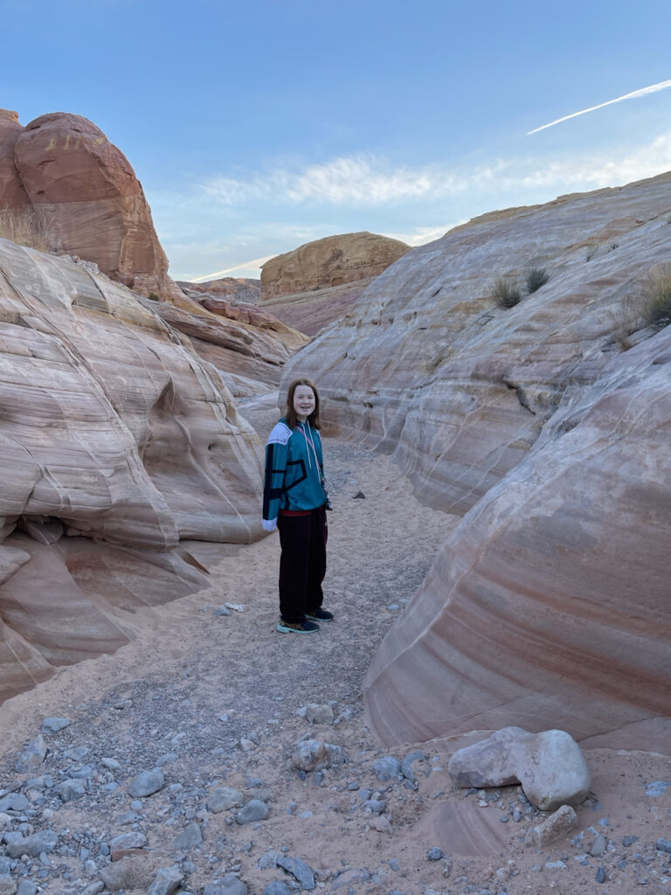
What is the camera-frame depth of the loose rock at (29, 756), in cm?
310.0
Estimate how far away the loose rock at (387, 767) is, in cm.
276.8
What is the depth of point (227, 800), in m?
2.713
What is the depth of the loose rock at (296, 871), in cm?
225.4
